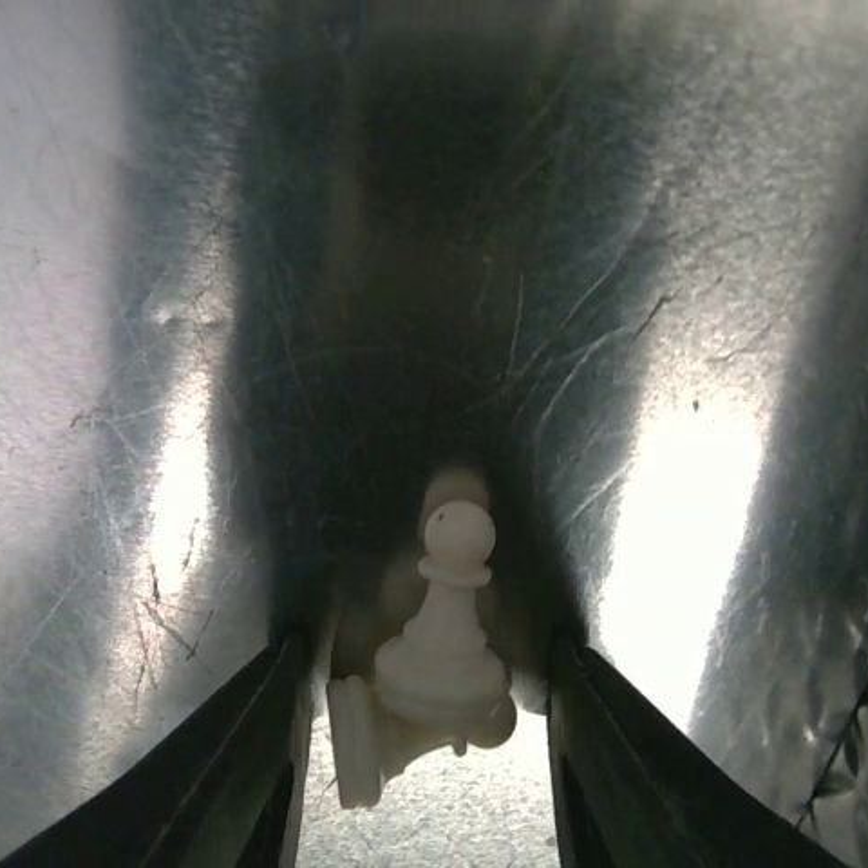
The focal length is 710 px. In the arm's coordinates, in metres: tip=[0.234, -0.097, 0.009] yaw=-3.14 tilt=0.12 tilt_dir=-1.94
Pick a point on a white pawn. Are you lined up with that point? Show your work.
White pawn: pixel (452, 617)
Where the gripper would land: (432, 684)
Error right in the picture ≈ 0.002 m
Error up in the picture ≈ 0.012 m
Picture right, in the arm's axes = (cos(yaw), sin(yaw)) = (cos(-3.14), sin(-3.14)) = (-1.000, -0.002)
Picture up, in the arm's axes = (-sin(yaw), cos(yaw)) = (0.002, -1.000)
Move = error right * picture right + error up * picture up = 0.002 * (-1.000, -0.002) + 0.012 * (0.002, -1.000) = (-0.002, -0.012) m
Target = tip + move = (0.234, -0.097) + (-0.002, -0.012) = (0.232, -0.109) m
Length of the move = sqrt((-0.002)^2 + (-0.012)^2) = 0.012 m
Lined up (within 0.02 m)? 0.012 < 0.02, so yes
